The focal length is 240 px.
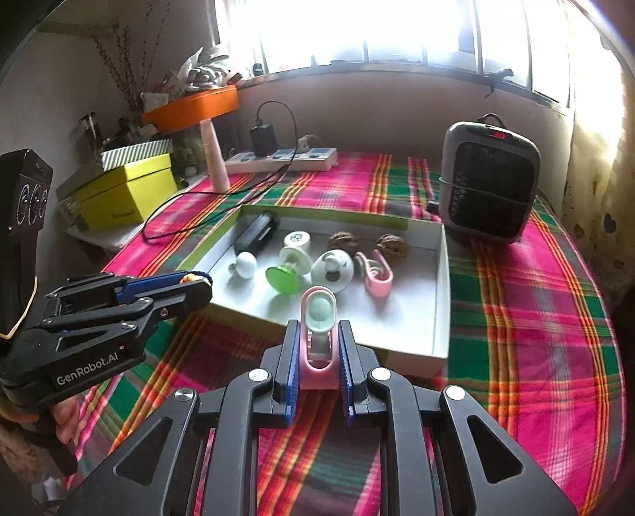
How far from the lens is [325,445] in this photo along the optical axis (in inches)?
4.93

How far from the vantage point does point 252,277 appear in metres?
0.242

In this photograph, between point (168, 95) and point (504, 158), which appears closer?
point (504, 158)

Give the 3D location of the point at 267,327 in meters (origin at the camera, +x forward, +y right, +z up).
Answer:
(0.168, -0.034, -0.044)

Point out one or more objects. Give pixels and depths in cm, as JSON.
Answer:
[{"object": "pink clip", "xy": [317, 334], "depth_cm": 10.6}]

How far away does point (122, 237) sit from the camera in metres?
0.378

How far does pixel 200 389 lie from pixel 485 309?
25.2cm

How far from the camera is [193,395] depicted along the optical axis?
6.4 cm

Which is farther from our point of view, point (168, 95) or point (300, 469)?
point (168, 95)

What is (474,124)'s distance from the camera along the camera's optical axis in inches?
7.10

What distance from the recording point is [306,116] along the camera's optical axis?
21.40 inches

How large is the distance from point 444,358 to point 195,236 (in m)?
0.335

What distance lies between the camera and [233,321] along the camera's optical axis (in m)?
0.184

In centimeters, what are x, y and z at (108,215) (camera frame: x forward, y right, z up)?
(39.8, -47.3, 11.6)

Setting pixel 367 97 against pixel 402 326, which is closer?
pixel 402 326

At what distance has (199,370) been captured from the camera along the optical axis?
173 millimetres

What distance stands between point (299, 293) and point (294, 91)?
1.813 feet

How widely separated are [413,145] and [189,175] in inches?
22.41
